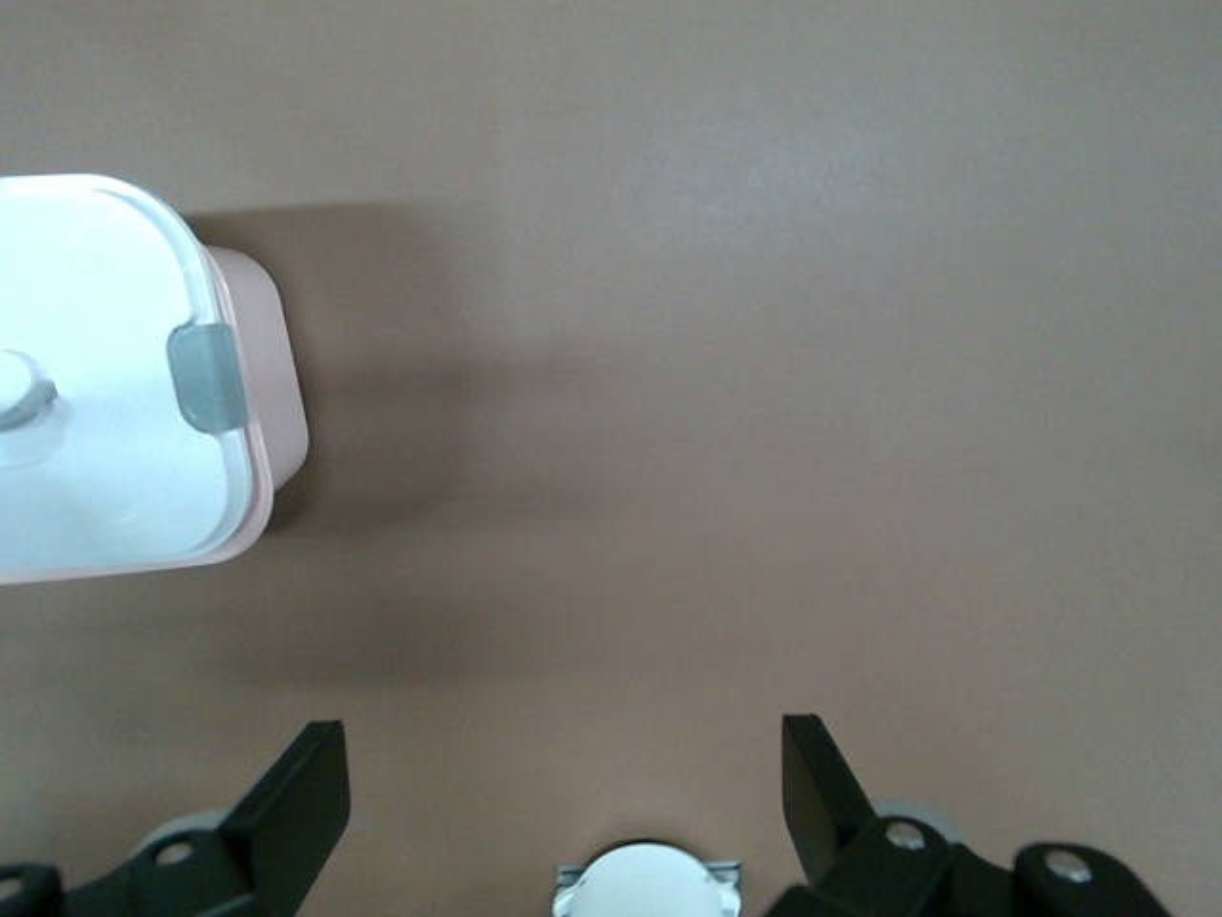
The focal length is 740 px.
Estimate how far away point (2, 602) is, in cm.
68.0
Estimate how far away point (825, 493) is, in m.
0.636
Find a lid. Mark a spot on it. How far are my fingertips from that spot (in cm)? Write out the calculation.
Where the fingertips would meet: at (566, 730), depth ≈ 16.4 cm
Lid: at (128, 469), depth ≈ 48.1 cm
Forward = object depth - fingertip depth = 48.1 - 16.4 = 31.7 cm
Right of the fingertips ≈ -30.9 cm
Down from the fingertips ≈ -5.5 cm
Total distance = sqrt(forward^2 + right^2 + down^2) = sqrt(31.7^2 + (-30.9)^2 + (-5.5)^2) = 44.6 cm
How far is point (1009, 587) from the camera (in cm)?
65.6
